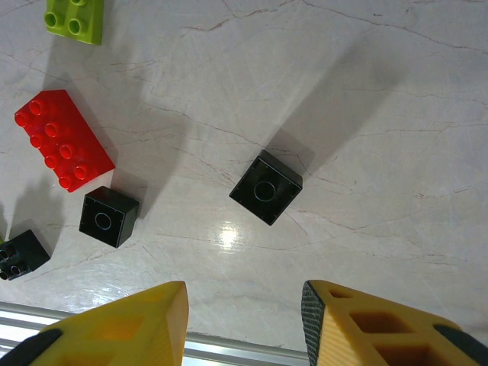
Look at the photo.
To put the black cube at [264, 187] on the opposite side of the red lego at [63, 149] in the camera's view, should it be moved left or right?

Left.

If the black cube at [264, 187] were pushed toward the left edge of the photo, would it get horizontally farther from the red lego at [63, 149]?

No.

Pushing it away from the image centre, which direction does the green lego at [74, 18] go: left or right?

Left.

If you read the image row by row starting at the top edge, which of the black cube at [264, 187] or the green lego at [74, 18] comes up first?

The green lego.

